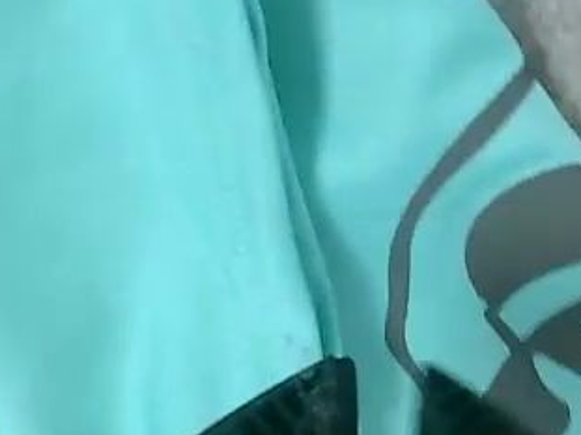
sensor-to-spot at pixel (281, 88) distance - 15.0 cm
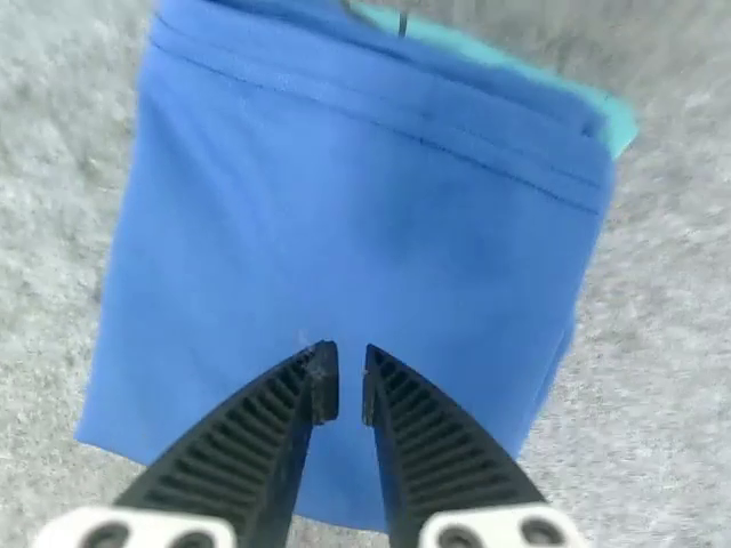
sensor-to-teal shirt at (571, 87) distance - 18.4 cm
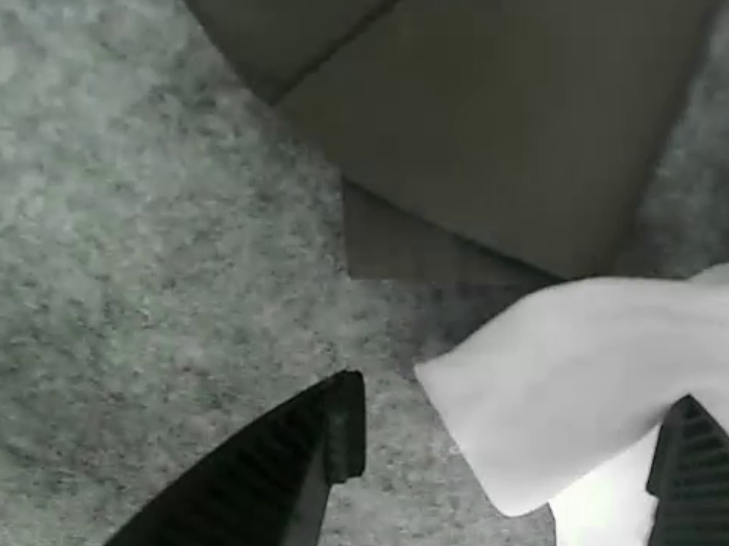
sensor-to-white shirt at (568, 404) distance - 12.7 cm
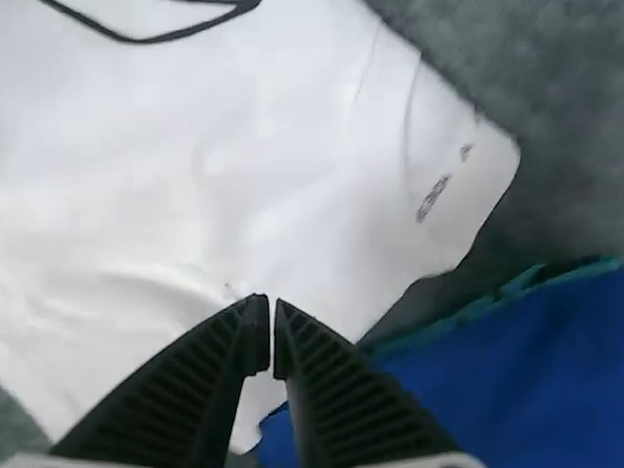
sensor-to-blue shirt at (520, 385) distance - 20.3 cm
